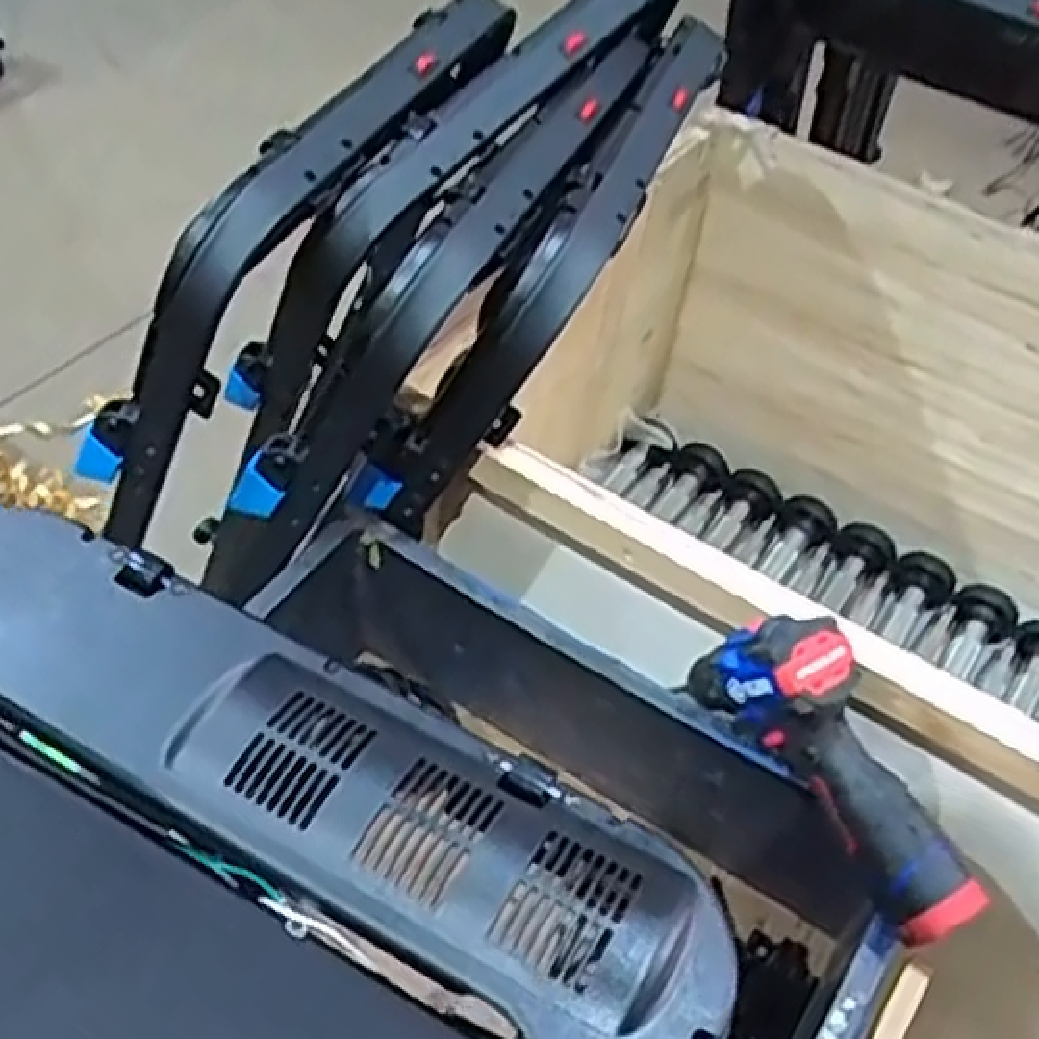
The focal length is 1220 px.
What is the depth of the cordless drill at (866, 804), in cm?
74.8
